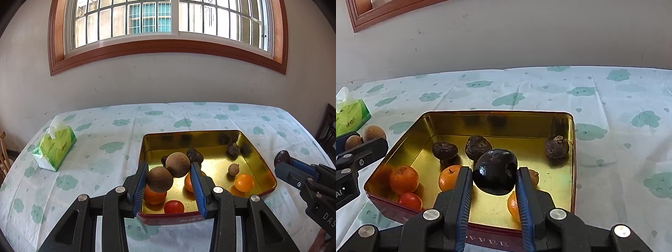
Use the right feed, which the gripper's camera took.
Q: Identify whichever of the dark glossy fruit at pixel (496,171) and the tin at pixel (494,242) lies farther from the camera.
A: the tin
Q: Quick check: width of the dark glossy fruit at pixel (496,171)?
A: 2.5 centimetres
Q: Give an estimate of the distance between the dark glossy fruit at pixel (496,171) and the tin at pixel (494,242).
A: 10.6 centimetres
